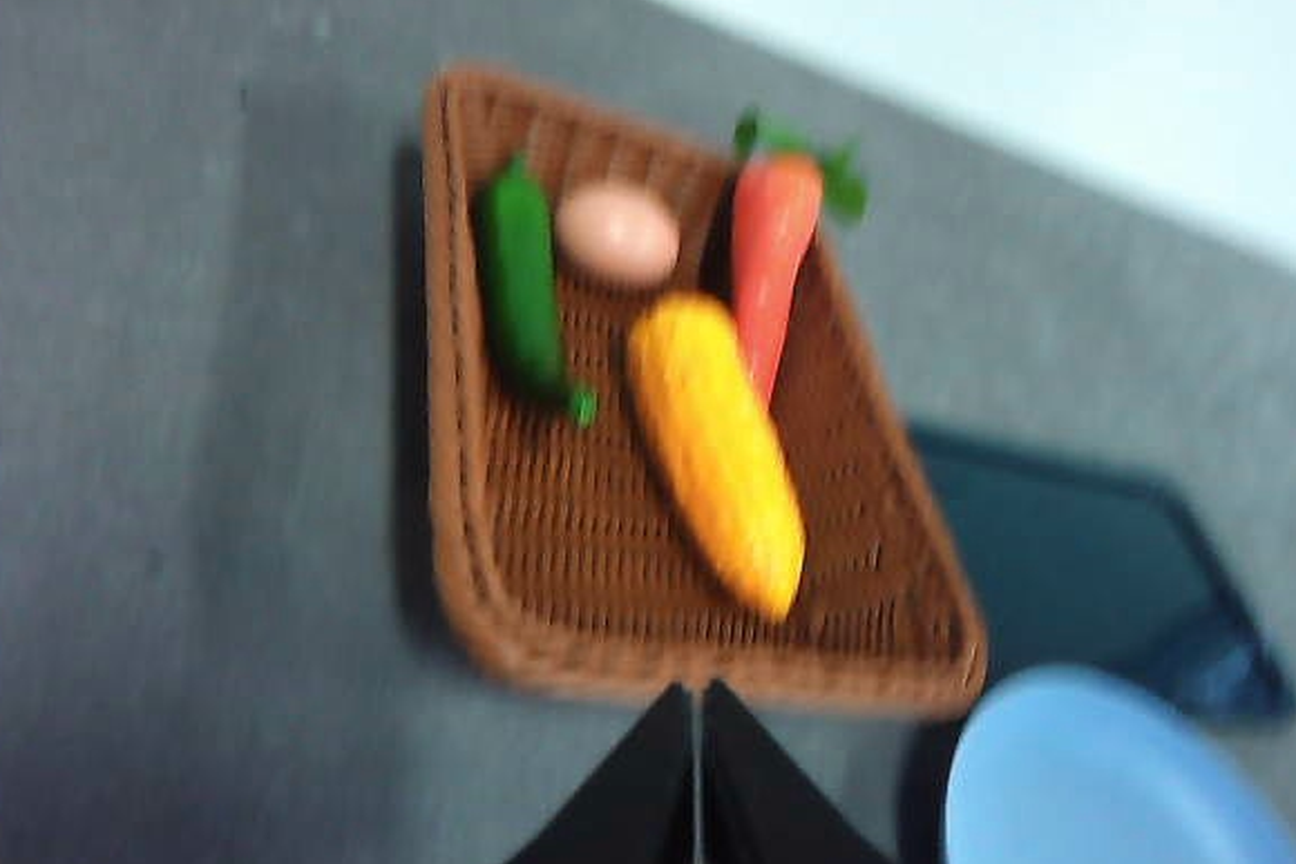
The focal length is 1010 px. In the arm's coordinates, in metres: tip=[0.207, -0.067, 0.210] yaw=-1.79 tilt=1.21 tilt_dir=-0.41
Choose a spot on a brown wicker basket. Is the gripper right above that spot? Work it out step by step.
Brown wicker basket: pixel (861, 601)
Going straight down, the gripper lands: below the picture
Error right in the picture ≈ 0.147 m
Error up in the picture ≈ 0.180 m
Picture right, in the arm's axes = (cos(yaw), sin(yaw)) = (cos(-1.79), sin(-1.79)) = (-0.217, -0.976)
Picture up, in the arm's axes = (-sin(yaw), cos(yaw)) = (0.976, -0.217)
Move = error right * picture right + error up * picture up = 0.147 * (-0.217, -0.976) + 0.180 * (0.976, -0.217) = (0.144, -0.183) m
Target = tip + move = (0.207, -0.067) + (0.144, -0.183) = (0.351, -0.250) m
Length of the move = sqrt(0.144^2 + (-0.183)^2) = 0.233 m
Lined up (within 0.02 m)? 0.233 >= 0.02, so no
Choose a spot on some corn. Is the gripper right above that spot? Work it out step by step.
Corn: pixel (716, 454)
Going straight down, the gripper lands: below the picture
Error right in the picture ≈ 0.073 m
Error up in the picture ≈ 0.209 m
Picture right, in the arm's axes = (cos(yaw), sin(yaw)) = (cos(-1.79), sin(-1.79)) = (-0.217, -0.976)
Picture up, in the arm's axes = (-sin(yaw), cos(yaw)) = (0.976, -0.217)
Move = error right * picture right + error up * picture up = 0.073 * (-0.217, -0.976) + 0.209 * (0.976, -0.217) = (0.188, -0.117) m
Target = tip + move = (0.207, -0.067) + (0.188, -0.117) = (0.395, -0.184) m
Length of the move = sqrt(0.188^2 + (-0.117)^2) = 0.221 m
Lined up (within 0.02 m)? 0.221 >= 0.02, so no
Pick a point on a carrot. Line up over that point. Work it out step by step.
Carrot: pixel (772, 264)
Going straight down, the gripper lands: below the picture
Error right in the picture ≈ 0.095 m
Error up in the picture ≈ 0.328 m
Picture right, in the arm's axes = (cos(yaw), sin(yaw)) = (cos(-1.79), sin(-1.79)) = (-0.217, -0.976)
Picture up, in the arm's axes = (-sin(yaw), cos(yaw)) = (0.976, -0.217)
Move = error right * picture right + error up * picture up = 0.095 * (-0.217, -0.976) + 0.328 * (0.976, -0.217) = (0.300, -0.164) m
Target = tip + move = (0.207, -0.067) + (0.300, -0.164) = (0.507, -0.231) m
Length of the move = sqrt(0.300^2 + (-0.164)^2) = 0.342 m
Lined up before the move (within 0.02 m)? 0.342 >= 0.02, so no
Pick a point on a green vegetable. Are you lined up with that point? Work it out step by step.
Green vegetable: pixel (521, 289)
Going straight down, the gripper lands: below the picture
Error right in the picture ≈ -0.010 m
Error up in the picture ≈ 0.271 m
Picture right, in the arm's axes = (cos(yaw), sin(yaw)) = (cos(-1.79), sin(-1.79)) = (-0.217, -0.976)
Picture up, in the arm's axes = (-sin(yaw), cos(yaw)) = (0.976, -0.217)
Move = error right * picture right + error up * picture up = -0.010 * (-0.217, -0.976) + 0.271 * (0.976, -0.217) = (0.267, -0.049) m
Target = tip + move = (0.207, -0.067) + (0.267, -0.049) = (0.474, -0.116) m
Length of the move = sqrt(0.267^2 + (-0.049)^2) = 0.271 m
Lined up (within 0.02 m)? 0.271 >= 0.02, so no
